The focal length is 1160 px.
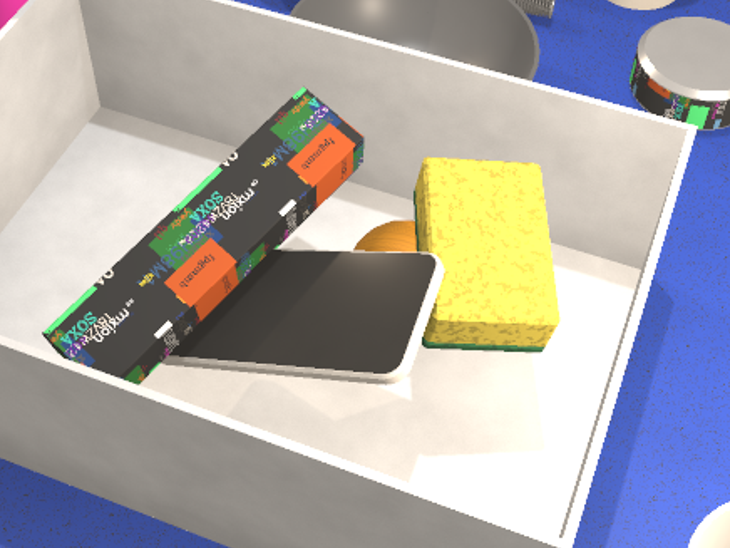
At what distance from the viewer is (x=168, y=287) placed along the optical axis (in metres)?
0.580

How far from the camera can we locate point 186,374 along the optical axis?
25.43 inches

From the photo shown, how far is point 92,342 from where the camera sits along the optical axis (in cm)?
57.0

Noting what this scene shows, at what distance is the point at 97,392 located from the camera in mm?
513

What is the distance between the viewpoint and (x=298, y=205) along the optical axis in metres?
0.603

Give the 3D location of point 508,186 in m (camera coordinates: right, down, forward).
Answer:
(0.075, -0.046, 0.607)

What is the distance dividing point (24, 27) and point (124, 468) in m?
0.269

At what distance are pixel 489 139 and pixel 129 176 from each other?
0.234m

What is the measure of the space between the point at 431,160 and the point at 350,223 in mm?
121

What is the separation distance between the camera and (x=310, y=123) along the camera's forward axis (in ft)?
2.011

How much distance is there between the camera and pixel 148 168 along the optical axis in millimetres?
745

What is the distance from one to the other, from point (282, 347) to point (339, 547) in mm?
101

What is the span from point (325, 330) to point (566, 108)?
186 mm

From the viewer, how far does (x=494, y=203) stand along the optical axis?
60.1cm

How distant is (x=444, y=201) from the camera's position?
0.597 metres

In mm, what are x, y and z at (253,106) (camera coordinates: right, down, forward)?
(-70, -105, 723)

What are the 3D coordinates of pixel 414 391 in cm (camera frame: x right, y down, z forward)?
(2.7, 6.5, 64.3)
